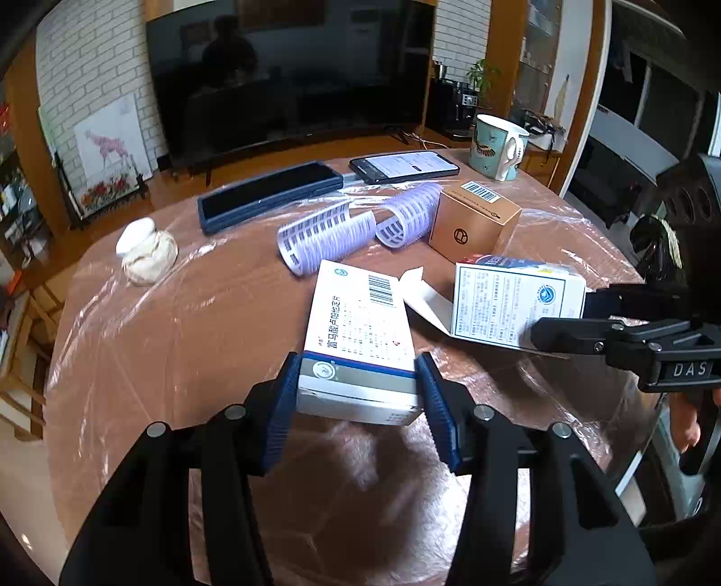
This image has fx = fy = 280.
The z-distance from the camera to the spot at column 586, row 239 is 271 millimetres.
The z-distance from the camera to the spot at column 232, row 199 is 253 millimetres.
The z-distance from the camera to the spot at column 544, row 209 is 304 millimetres.
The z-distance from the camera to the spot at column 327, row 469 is 124 millimetres.
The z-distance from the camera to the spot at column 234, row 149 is 968 millimetres.
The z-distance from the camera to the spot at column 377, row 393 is 98 millimetres.
